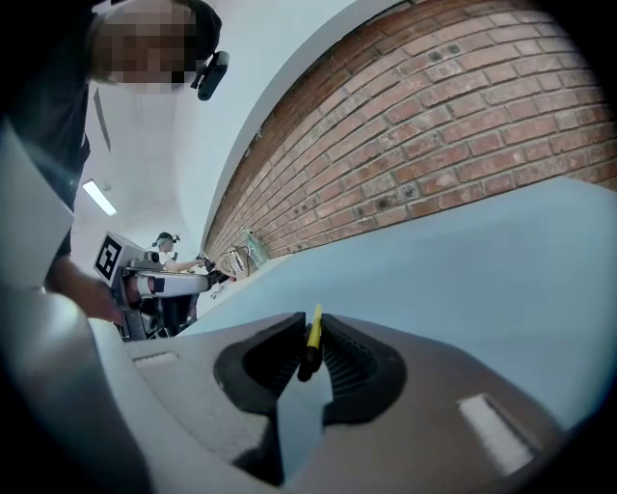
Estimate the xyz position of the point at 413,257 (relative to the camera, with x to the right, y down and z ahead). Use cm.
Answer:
(20.0, 2.5, 25.1)

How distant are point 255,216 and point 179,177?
197.4 cm

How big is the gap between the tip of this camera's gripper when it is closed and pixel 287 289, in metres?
0.320

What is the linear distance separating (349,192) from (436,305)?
45.6 centimetres

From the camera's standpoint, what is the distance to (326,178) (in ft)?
1.773

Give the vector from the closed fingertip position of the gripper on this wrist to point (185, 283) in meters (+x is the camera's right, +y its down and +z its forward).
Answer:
(-0.163, 0.000, 0.054)

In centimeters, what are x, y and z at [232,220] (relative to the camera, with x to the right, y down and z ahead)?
(-71.7, -22.0, 125.2)

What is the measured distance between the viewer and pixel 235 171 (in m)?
0.900

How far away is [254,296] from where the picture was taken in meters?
0.476

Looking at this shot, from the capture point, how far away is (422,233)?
1.001ft

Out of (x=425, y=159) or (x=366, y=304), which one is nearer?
(x=366, y=304)

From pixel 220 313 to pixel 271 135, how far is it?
80.1cm

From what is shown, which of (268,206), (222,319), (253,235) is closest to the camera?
(222,319)

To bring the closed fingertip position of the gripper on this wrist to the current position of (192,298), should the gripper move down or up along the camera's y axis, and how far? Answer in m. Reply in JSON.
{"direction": "down", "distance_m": 0.038}

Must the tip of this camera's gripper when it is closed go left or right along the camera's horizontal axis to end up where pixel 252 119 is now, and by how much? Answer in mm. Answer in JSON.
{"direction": "left", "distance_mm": 242}

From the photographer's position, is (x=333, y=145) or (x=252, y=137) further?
(x=252, y=137)

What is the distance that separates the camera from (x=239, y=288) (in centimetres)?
68.0

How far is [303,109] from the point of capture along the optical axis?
0.455 metres

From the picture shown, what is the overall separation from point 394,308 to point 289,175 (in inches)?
25.90

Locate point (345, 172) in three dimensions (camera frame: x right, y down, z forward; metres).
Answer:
(0.125, -0.257, 0.485)

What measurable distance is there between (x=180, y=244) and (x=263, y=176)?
369.7 centimetres

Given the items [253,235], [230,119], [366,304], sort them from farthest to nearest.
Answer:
1. [253,235]
2. [230,119]
3. [366,304]

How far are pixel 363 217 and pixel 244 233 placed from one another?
809mm

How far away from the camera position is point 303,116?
471mm

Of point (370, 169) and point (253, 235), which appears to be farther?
point (253, 235)

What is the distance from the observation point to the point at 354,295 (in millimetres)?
249

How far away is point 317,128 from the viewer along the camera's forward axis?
46.6cm
